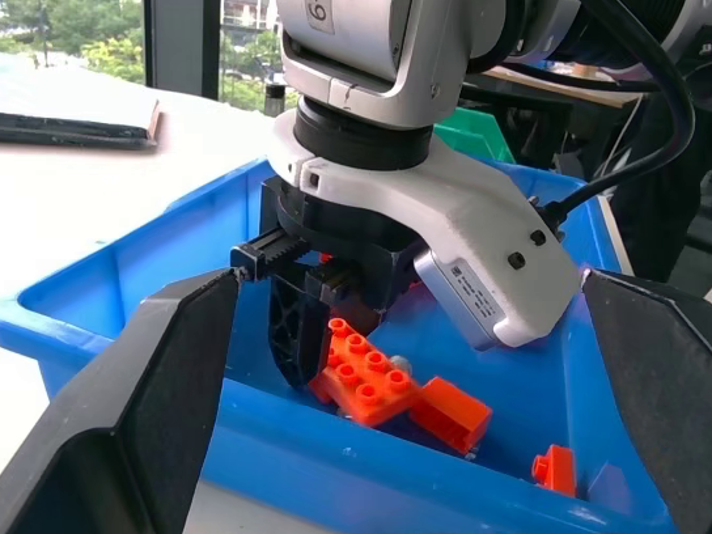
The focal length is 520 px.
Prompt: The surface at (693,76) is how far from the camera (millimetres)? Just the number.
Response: 190

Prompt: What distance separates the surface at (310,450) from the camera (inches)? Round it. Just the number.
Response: 6

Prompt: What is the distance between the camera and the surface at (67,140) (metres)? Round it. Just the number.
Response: 0.49

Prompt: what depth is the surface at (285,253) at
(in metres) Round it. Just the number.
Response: 0.18

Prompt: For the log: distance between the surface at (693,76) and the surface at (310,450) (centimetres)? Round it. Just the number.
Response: 19

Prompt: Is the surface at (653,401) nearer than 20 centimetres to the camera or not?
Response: yes

